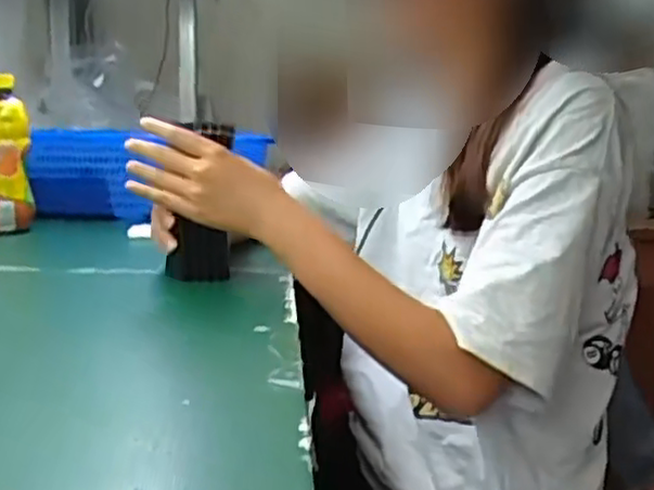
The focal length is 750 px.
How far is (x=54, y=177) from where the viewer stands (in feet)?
3.56

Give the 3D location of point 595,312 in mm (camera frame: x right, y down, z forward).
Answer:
(279, 70, 774)

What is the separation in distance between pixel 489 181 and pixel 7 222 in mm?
614

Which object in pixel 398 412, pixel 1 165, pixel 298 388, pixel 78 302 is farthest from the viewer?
pixel 1 165

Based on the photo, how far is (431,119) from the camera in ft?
3.07

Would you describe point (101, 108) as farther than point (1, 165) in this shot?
Yes

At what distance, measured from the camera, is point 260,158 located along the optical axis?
3.524ft

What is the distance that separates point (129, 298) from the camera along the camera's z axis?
67.1 centimetres

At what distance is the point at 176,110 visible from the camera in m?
1.60

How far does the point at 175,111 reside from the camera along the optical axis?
63.23 inches

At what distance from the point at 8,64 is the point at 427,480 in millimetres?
1224

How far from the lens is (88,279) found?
719mm

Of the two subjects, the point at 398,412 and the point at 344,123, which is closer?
the point at 398,412

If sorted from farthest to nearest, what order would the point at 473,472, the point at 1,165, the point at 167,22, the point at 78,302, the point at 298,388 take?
the point at 167,22 > the point at 1,165 > the point at 473,472 > the point at 78,302 > the point at 298,388

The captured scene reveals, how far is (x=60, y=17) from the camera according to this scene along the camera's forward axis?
1.47 meters

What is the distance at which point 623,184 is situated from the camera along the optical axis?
0.73 m

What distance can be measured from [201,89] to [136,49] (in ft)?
0.60

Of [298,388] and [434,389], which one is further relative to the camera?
[434,389]

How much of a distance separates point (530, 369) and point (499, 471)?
148 millimetres

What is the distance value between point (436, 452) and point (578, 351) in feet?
0.61

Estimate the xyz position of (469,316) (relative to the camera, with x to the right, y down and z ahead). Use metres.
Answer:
(0.124, 0.062, 0.653)

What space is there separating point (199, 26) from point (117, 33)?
0.524 ft

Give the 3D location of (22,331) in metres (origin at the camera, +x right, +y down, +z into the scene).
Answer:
(-0.259, 0.073, 0.642)
